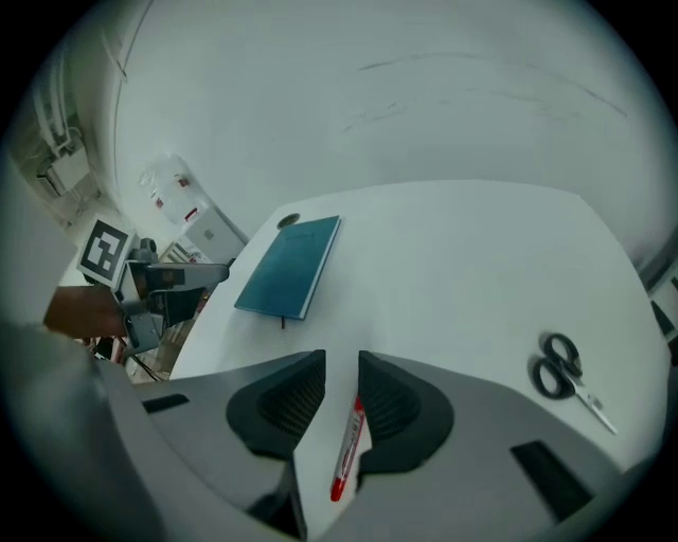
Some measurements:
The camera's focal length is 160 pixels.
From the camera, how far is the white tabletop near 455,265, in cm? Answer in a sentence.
The z-distance from the camera to the white tabletop near 455,265 is 18.1 centimetres.
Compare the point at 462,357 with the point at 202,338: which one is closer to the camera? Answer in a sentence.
Of the point at 462,357 and the point at 202,338, the one in front from the camera's view is the point at 462,357.
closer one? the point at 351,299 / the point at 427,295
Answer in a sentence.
Between the point at 427,295 and the point at 351,299, the nearer to the camera turns out to be the point at 427,295.
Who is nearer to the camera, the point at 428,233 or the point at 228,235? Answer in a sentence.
Of the point at 428,233 and the point at 228,235, nearest the camera position is the point at 428,233.
